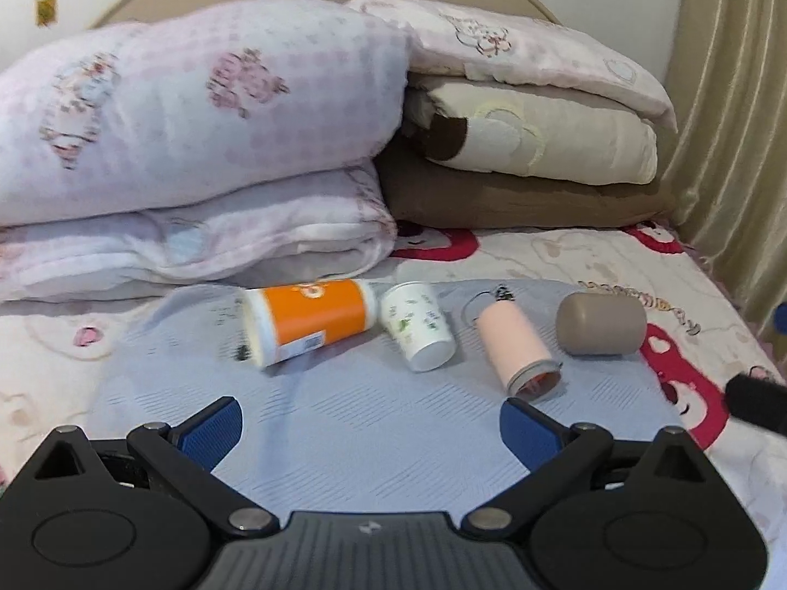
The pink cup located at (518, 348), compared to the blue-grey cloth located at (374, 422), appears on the right side in the image.
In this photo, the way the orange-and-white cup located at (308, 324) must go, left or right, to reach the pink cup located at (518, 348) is right.
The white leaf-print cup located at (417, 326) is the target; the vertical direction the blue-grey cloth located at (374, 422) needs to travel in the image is up.
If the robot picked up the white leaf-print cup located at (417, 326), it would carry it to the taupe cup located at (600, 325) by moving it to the right in the frame.
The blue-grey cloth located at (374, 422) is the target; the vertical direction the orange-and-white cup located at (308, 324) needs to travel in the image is down.
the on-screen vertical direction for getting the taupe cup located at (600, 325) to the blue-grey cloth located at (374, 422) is down
